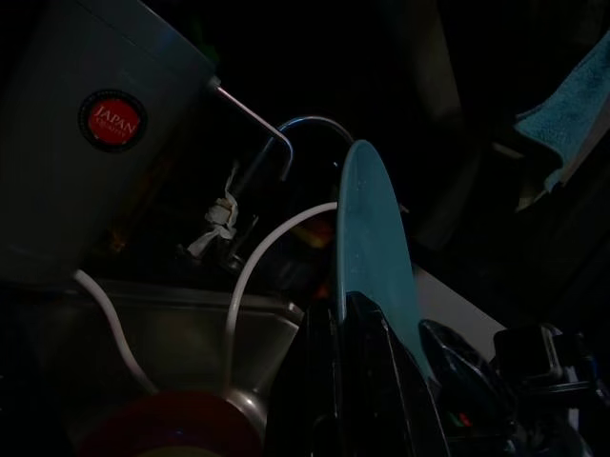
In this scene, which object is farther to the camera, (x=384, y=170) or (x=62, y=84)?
(x=62, y=84)

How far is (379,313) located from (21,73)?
11.63 inches

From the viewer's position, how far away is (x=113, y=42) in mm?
262

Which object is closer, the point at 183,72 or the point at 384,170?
the point at 384,170

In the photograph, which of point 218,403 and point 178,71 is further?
point 218,403

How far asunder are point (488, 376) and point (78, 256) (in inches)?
13.08

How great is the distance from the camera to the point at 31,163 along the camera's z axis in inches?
10.63

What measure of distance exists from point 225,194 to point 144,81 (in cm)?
26.1

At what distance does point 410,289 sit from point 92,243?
0.906ft

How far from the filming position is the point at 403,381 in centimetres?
7.3

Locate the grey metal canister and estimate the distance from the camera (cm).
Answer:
(91, 133), 27.6 cm

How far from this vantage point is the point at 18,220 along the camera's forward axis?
281 mm

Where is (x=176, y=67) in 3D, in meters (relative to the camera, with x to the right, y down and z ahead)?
(-0.102, -0.126, 0.295)

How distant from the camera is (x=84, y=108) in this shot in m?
0.268

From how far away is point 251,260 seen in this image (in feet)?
1.416

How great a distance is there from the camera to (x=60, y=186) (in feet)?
0.934

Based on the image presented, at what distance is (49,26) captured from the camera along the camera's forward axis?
9.89 inches

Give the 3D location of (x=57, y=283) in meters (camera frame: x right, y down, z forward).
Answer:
(-0.223, 0.048, 0.338)
